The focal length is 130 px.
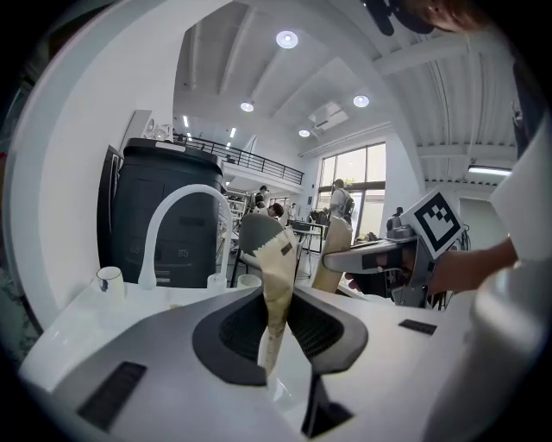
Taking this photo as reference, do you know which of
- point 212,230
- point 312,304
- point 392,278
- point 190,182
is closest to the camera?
point 312,304

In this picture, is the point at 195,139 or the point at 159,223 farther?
the point at 195,139

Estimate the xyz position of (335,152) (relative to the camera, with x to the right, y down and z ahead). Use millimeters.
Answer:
(2815, -3267, 5325)

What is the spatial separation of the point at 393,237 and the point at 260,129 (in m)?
6.764

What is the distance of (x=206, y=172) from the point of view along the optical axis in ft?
1.833

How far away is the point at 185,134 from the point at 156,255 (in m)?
6.764

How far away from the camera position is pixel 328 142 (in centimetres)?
510.7

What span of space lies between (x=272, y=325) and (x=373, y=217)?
527.9cm

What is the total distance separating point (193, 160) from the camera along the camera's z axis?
494 millimetres

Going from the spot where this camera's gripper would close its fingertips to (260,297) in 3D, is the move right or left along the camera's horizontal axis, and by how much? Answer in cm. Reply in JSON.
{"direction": "left", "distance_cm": 1.9}

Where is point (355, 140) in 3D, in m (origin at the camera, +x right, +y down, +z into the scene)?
(3.277, -3.358, 4.308)

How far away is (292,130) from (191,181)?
276.53 inches

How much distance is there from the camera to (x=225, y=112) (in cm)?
441.7

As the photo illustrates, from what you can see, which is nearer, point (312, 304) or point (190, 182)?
point (312, 304)

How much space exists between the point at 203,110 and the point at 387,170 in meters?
7.445

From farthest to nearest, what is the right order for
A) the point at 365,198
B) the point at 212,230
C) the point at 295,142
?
the point at 295,142 → the point at 365,198 → the point at 212,230

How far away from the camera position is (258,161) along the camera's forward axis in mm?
5834

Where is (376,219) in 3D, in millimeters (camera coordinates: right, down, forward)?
(3561, -99, 3928)

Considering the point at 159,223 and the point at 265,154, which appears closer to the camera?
the point at 159,223

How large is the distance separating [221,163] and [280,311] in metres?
0.666

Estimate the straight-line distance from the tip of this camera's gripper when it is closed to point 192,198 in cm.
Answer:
59.8

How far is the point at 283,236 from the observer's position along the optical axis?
0.094 meters

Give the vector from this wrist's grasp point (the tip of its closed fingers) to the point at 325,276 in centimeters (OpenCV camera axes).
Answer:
(7.1, 3.3, 8.1)

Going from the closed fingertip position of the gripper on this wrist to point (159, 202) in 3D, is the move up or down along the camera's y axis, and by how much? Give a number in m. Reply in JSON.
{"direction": "up", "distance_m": 0.140}

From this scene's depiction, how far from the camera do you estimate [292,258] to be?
3.71 inches

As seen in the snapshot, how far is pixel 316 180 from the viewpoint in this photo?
20.387 ft

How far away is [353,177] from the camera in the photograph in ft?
15.766
